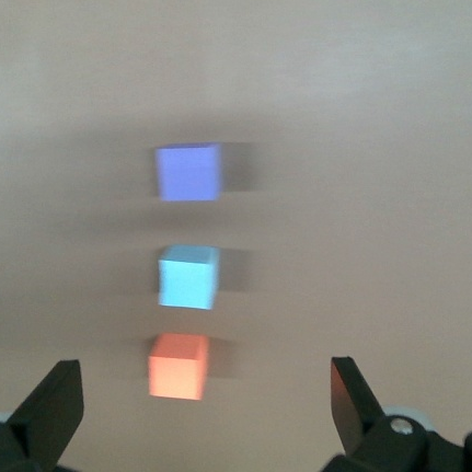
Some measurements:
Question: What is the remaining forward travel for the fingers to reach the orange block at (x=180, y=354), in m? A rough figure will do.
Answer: approx. 0.38 m

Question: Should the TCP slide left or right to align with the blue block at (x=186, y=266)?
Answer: left

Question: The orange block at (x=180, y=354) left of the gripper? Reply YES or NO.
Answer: YES

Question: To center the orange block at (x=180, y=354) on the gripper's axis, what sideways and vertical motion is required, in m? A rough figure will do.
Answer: left by 0.06 m, down by 0.17 m

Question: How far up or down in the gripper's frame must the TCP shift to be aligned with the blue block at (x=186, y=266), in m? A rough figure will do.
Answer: down by 0.05 m

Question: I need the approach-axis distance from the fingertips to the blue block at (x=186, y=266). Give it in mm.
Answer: approx. 343 mm

